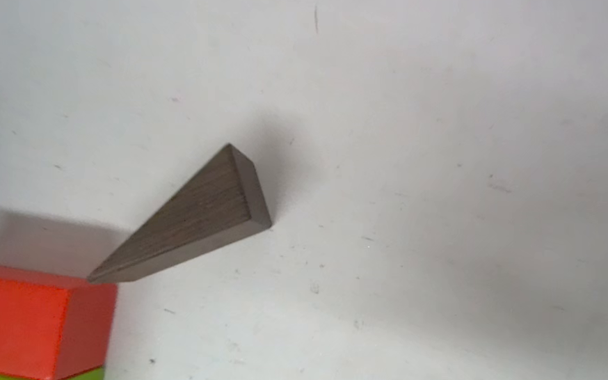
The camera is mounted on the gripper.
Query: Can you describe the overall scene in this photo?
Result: A dark brown wedge with a wood-like grain lies on a pale, scuffed surface. At the lower left, its narrow tip comes close to a red block, with a bit of green showing below the block. The rest of the surface is mostly empty, with soft shadows and small marks.
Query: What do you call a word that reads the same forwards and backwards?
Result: A palindrome
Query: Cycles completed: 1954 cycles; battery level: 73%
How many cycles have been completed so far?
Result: 1954 cycles have been completed.
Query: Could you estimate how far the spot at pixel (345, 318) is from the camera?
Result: About 0.17 meters.
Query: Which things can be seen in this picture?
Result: A brown wedge, a red block and part of something green are on a pale surface.
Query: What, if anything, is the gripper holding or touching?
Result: Nothing that can be seen
